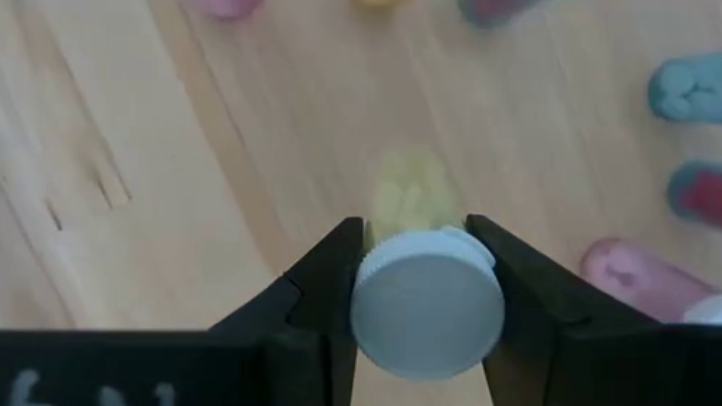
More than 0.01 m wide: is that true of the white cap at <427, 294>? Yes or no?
Yes
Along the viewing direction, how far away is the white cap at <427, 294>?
Close to 3.1 in.
